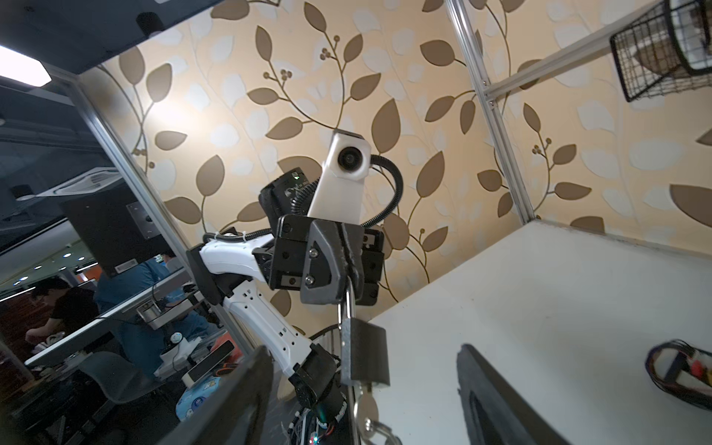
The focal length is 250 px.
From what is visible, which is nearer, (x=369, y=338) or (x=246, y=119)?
(x=369, y=338)

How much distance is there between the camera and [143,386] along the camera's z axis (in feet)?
4.34

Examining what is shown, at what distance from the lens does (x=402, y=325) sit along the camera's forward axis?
691mm

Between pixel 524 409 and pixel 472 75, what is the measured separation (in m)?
0.92

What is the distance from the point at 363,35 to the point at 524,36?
0.42 m

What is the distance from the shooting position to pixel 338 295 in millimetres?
157

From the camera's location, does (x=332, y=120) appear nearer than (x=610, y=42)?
No

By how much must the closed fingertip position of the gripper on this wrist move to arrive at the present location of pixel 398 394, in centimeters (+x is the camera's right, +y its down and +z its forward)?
(6.9, 29.4, 41.9)

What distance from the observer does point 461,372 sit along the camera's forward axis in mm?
82

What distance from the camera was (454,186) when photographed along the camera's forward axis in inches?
33.43

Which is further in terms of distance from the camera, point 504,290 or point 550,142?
point 550,142

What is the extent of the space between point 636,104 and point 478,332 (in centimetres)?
52.1

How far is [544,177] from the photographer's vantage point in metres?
0.76

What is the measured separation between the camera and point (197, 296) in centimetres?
83.7

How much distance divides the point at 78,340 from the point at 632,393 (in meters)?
1.18

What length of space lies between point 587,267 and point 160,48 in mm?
1180

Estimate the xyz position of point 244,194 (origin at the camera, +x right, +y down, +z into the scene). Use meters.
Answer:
(-0.361, -0.062, 0.747)

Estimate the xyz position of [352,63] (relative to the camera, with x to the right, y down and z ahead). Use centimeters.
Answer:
(-3.9, -42.6, 74.1)

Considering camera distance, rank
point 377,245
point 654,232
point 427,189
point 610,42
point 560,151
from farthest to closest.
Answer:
point 427,189 > point 560,151 > point 654,232 > point 610,42 > point 377,245

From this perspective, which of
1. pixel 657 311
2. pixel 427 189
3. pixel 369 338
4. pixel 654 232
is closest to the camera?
pixel 369 338

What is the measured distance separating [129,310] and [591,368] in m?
1.11

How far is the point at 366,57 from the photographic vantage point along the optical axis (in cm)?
74.6

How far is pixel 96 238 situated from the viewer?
2.322 feet

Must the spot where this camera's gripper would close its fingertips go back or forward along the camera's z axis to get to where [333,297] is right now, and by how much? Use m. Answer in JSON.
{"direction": "forward", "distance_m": 0.067}

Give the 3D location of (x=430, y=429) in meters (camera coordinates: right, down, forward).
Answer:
(0.111, 0.344, 0.427)

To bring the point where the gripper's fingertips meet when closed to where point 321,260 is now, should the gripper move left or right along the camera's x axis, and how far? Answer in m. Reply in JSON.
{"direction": "left", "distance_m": 0.035}

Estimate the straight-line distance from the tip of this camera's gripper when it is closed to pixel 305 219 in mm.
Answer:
141
